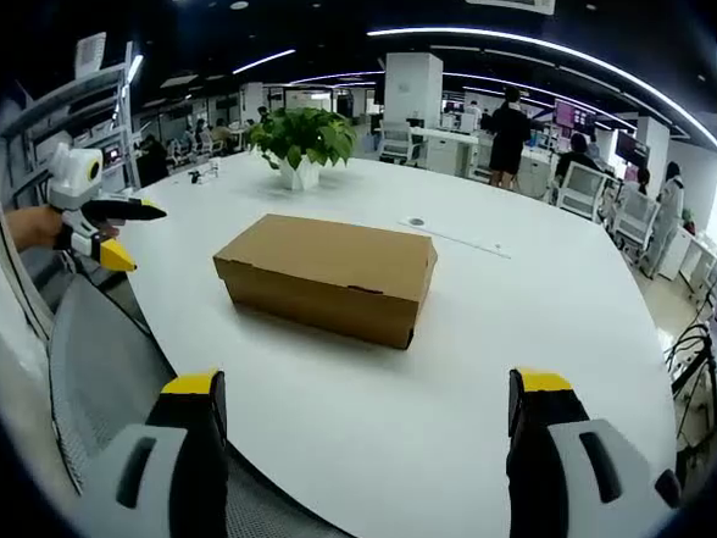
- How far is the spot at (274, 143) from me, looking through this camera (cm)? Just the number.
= 71.4
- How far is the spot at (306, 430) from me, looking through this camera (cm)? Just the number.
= 23.1
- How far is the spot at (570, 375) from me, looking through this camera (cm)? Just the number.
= 25.2
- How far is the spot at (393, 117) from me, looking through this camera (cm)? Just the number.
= 500.7
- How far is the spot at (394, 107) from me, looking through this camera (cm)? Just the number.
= 488.0
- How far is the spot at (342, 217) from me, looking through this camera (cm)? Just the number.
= 65.9
